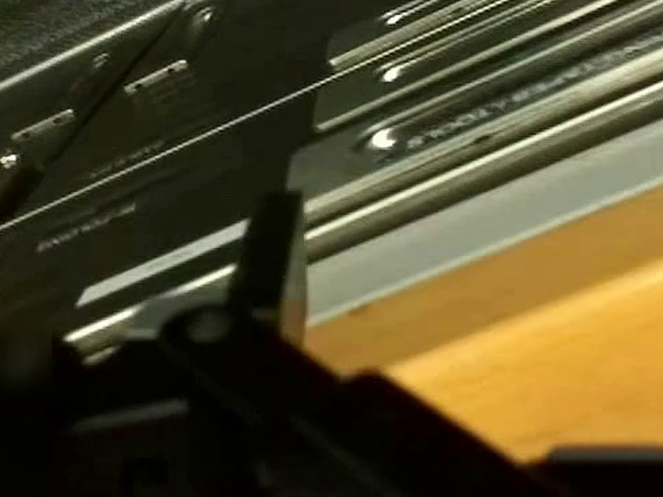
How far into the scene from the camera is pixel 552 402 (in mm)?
228

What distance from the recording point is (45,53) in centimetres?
115.0

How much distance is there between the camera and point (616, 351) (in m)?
0.220

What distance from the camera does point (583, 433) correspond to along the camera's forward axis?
0.229 metres

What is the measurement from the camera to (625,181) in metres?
0.249

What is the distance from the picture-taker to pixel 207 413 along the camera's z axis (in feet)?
0.353

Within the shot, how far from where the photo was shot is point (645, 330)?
217mm

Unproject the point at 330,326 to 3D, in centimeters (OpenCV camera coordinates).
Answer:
(0.0, 2.0, 25.7)

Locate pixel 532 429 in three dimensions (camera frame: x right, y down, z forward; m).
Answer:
(0.046, 0.041, 0.230)

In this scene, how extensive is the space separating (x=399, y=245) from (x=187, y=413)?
6.76 inches

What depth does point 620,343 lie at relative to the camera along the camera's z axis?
0.219m

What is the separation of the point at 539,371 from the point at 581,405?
13 millimetres

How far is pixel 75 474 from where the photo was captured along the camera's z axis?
4.29 inches

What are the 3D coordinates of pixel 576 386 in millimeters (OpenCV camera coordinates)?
(56, 31, 225)
